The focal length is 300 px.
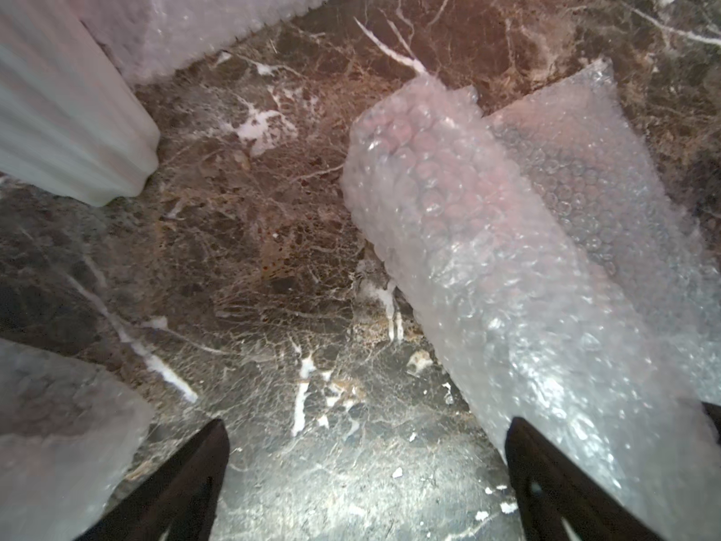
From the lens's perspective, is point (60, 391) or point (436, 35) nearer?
point (60, 391)

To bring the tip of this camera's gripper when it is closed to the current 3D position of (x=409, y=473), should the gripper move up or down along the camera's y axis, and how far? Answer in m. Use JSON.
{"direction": "down", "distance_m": 0.061}

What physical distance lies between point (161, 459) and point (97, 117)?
14.7 cm

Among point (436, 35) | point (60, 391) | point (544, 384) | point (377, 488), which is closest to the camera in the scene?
point (544, 384)

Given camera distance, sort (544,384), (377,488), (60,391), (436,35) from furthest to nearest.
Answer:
(436,35)
(377,488)
(60,391)
(544,384)

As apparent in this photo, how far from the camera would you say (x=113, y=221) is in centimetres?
15.7

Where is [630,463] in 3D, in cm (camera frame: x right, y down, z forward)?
(10.2, 6.8, 11.4)

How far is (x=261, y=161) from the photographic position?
17.4cm

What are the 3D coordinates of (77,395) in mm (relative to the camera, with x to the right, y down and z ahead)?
(-129, 53, 142)

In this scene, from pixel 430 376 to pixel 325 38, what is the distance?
206 millimetres

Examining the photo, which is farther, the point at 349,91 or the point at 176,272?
the point at 349,91

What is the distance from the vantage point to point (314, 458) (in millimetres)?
167

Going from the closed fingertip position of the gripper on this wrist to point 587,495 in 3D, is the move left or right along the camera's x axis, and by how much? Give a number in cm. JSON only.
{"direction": "right", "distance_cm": 4.6}

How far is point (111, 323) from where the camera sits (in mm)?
154

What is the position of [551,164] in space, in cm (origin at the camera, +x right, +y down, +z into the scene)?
(13.6, -7.1, 21.1)

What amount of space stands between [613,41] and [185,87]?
0.32 meters

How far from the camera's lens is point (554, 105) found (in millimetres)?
216

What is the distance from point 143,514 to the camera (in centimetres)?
6.4

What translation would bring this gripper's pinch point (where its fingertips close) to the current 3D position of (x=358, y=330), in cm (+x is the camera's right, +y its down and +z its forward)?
(-0.3, -1.6, 8.1)

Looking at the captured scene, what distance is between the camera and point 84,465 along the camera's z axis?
0.334 ft

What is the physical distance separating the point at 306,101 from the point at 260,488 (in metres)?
0.20

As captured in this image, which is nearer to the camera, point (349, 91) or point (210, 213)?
point (210, 213)

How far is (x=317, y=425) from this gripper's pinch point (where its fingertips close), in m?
0.08

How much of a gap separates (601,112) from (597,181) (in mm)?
52

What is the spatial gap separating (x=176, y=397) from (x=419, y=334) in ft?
0.44

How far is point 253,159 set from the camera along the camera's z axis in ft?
0.57

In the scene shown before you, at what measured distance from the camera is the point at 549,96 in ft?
0.71
